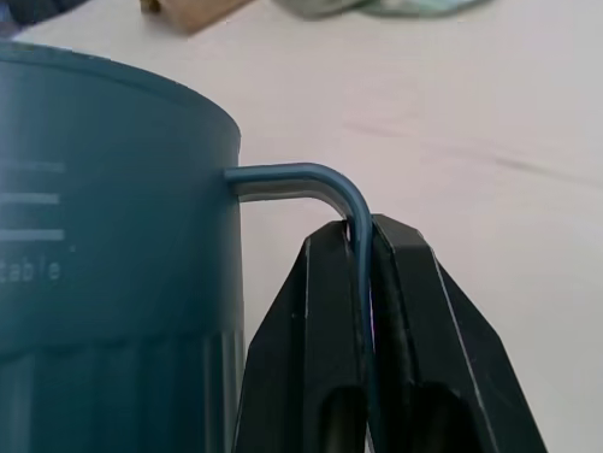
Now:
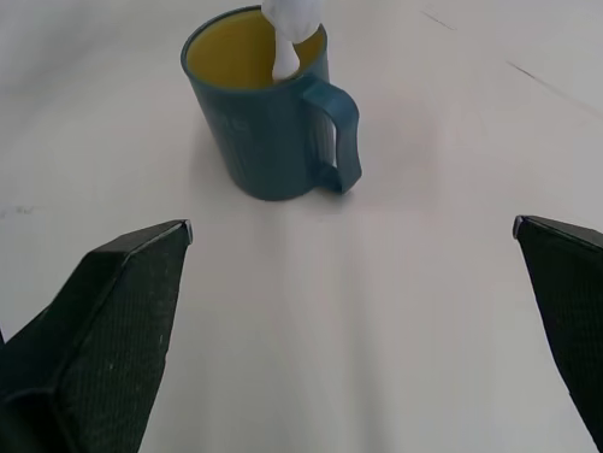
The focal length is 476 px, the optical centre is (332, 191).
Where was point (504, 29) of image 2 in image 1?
[457, 109]
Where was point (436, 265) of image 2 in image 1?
out of view
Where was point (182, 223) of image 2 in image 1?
on the gripper
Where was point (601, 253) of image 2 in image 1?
on the gripper
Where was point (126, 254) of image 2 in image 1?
on the gripper
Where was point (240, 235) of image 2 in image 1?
out of view
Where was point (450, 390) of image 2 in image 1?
out of view
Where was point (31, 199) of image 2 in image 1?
out of view
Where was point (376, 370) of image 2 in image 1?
out of view
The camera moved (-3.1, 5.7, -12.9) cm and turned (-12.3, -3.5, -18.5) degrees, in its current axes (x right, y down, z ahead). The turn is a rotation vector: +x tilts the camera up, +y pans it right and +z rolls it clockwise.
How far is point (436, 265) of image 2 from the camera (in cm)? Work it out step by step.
Same point in image 1: out of view, so can't triangulate
Estimated depth ≈ 26.0 cm
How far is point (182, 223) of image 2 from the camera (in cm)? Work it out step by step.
Same point in image 1: it moves with the camera, so can't triangulate
Estimated depth ≈ 9.7 cm
